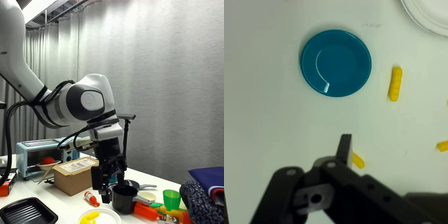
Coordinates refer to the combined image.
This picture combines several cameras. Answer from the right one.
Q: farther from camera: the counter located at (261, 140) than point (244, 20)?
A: Yes.
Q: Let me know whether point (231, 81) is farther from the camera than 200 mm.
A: Yes.
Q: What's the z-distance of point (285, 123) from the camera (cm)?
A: 39.4 cm.
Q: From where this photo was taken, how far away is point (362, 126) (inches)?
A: 15.2 in.
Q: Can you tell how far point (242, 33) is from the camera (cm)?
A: 32.6 cm.
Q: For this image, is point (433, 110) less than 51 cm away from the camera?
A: Yes.
